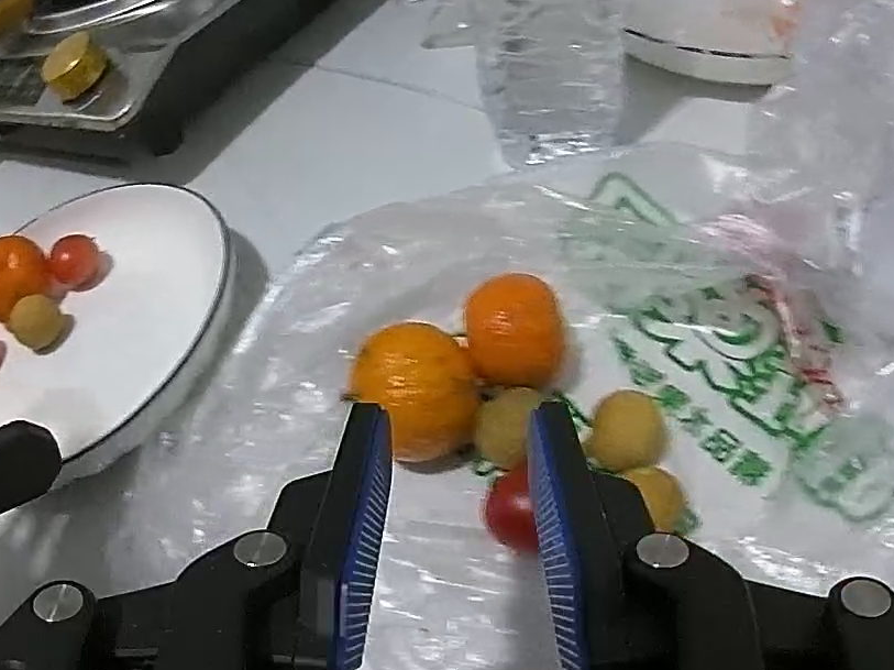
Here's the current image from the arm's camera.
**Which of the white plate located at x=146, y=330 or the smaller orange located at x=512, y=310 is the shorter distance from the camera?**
The smaller orange.

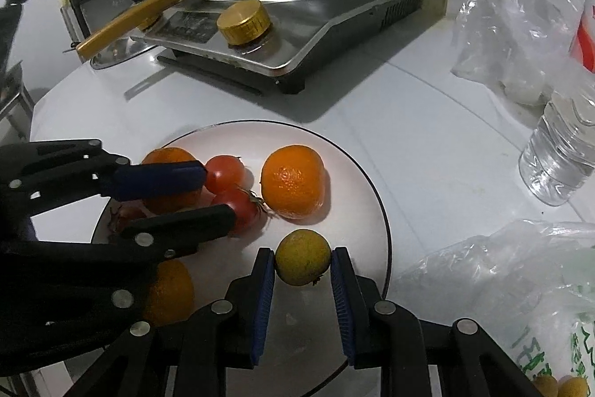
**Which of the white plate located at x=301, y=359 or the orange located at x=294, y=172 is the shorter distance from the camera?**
The white plate.

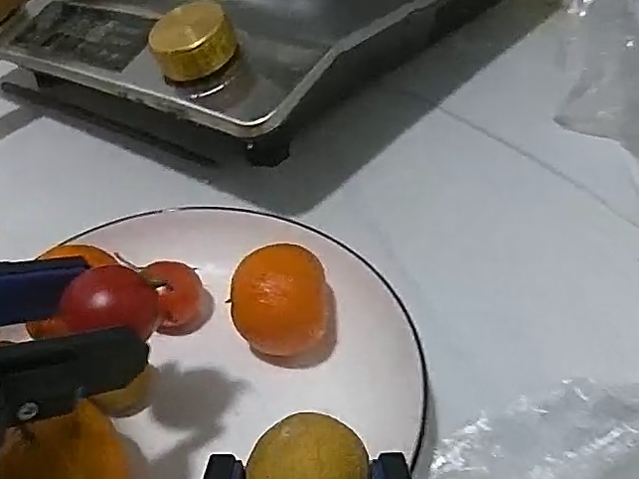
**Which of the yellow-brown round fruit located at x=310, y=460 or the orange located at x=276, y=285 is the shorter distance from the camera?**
The yellow-brown round fruit.

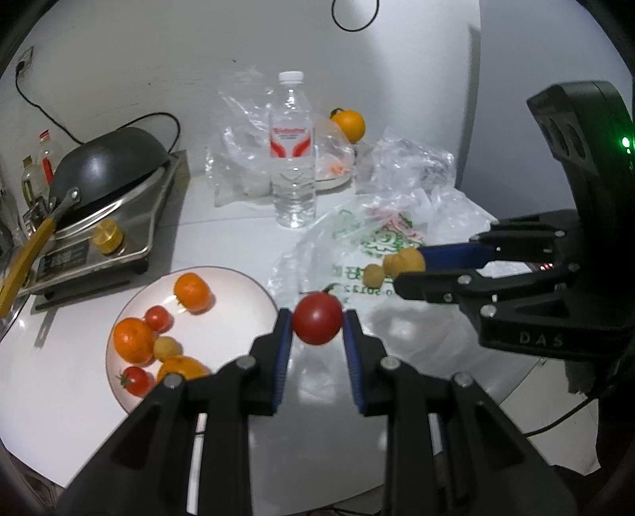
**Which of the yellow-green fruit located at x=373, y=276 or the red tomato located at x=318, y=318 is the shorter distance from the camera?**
The red tomato.

